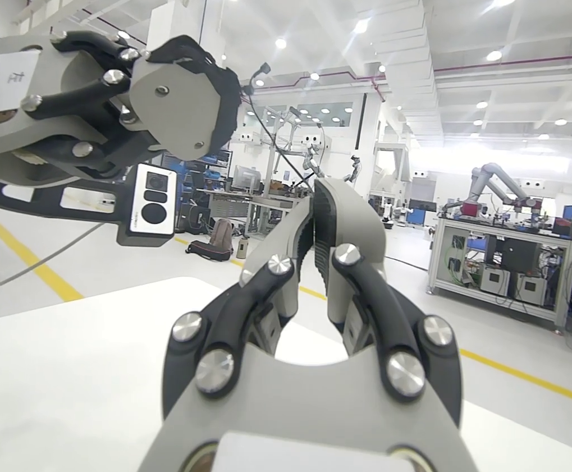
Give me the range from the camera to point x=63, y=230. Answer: Around 3.28 m.
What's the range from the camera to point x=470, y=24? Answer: Around 3.23 m.
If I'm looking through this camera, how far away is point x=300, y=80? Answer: Around 6.15 m.
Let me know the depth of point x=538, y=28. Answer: Around 2.96 m.
